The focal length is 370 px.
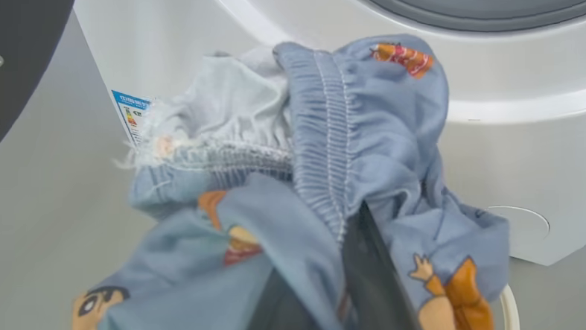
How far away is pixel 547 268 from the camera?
1.530ft

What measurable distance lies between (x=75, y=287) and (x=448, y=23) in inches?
18.98

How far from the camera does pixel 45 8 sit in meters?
0.211

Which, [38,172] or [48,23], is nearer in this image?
[48,23]

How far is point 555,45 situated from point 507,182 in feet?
0.544

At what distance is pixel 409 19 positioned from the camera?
276mm

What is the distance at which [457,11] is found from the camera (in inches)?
10.06

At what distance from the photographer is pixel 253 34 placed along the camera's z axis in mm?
306

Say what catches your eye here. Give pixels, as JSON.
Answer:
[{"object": "clothes", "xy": [346, 127]}]

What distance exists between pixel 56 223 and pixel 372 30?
1.477ft

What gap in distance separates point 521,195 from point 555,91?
14.8 cm

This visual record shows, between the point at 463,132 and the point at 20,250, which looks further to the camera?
the point at 20,250

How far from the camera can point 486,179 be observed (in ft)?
1.223

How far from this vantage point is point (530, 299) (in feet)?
1.450

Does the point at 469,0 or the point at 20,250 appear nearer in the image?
the point at 469,0

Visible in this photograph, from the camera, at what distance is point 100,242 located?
487 millimetres

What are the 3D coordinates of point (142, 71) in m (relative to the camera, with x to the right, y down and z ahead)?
(-0.150, -0.095, 0.385)

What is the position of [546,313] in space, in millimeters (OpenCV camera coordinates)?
(322, 192, 434)
